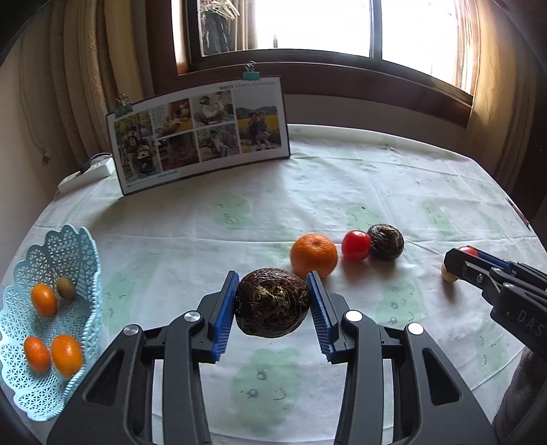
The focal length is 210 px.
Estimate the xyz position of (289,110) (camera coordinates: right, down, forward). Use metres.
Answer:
(0.061, -0.379, 0.626)

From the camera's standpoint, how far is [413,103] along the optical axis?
54.4cm

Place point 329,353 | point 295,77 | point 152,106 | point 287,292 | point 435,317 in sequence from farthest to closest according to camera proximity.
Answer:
point 295,77 > point 152,106 > point 435,317 > point 287,292 > point 329,353

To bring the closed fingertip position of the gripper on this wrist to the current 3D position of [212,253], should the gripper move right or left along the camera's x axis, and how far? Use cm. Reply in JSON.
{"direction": "left", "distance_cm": 5.7}

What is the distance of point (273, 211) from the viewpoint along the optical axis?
240 millimetres

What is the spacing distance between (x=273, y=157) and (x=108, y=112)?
25.32 inches

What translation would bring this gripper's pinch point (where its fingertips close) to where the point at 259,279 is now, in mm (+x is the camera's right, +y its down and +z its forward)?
(-6, -8, -29)

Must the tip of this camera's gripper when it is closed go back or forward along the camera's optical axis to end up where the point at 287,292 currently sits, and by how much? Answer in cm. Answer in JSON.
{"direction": "back", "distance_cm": 3.3}

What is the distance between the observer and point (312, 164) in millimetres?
321

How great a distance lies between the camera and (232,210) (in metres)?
0.245

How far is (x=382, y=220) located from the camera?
0.222 metres

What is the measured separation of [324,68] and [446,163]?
465 millimetres

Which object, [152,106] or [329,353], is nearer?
[329,353]

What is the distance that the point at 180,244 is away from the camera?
0.679 ft

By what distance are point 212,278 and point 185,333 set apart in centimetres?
11.5

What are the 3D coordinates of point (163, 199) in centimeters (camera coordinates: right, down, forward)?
(-15.4, -3.6, 27.1)

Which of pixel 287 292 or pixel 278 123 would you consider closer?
pixel 287 292

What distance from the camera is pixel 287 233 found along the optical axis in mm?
213

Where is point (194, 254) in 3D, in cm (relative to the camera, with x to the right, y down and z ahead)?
(-7.6, 2.9, 19.6)

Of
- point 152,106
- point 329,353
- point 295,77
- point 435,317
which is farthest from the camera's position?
point 295,77

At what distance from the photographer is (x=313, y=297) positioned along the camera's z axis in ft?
0.321

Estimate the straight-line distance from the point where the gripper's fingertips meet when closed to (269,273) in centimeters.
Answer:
2.9

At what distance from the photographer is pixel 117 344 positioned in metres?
0.051

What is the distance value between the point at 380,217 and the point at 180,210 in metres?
0.246

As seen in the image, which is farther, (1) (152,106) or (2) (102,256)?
(1) (152,106)

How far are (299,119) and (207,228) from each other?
57.5 centimetres

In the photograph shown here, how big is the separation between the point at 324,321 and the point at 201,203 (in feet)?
0.728
